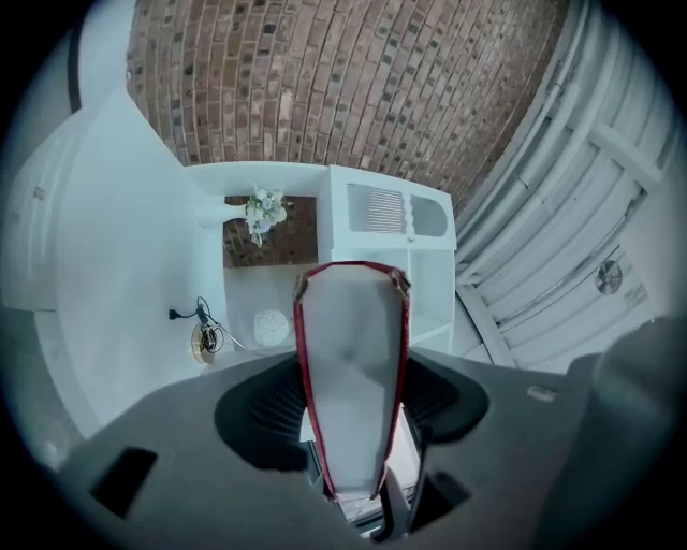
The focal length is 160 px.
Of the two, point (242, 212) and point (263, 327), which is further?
point (242, 212)

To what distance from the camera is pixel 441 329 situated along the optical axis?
0.733m

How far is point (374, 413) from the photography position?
7.4 centimetres

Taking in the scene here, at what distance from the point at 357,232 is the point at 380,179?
248mm

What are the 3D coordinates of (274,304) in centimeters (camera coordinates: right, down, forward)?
(-49.0, 21.7, 103.7)

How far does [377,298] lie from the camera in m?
0.071

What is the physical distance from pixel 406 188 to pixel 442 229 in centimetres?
27.7

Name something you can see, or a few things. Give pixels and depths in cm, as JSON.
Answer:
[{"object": "book", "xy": [351, 313], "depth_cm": 7.1}]

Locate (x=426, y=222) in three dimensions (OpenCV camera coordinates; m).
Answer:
(0.365, -0.227, 0.677)

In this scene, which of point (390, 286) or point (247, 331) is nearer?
point (390, 286)

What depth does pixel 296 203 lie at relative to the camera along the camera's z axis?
2.783 feet

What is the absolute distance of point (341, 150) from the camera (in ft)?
2.216

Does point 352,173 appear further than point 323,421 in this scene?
Yes

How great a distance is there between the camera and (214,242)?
0.571 meters

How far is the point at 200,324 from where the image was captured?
0.460 metres

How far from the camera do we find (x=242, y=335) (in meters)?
0.864

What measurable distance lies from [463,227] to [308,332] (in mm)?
1645

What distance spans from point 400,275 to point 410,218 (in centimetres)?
64.1
